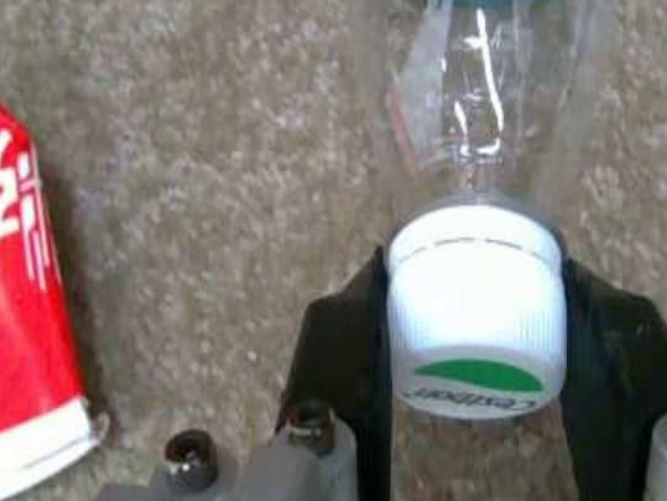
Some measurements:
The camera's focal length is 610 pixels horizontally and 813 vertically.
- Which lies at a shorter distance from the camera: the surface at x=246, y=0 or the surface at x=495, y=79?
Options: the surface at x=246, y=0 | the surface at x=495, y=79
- the surface at x=495, y=79
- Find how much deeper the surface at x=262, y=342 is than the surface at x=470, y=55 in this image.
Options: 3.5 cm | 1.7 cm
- 3.5 cm
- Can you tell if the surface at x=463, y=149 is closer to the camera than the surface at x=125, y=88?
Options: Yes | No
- Yes
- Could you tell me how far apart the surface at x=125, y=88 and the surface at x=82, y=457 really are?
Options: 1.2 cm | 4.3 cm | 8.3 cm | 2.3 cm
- 8.3 cm
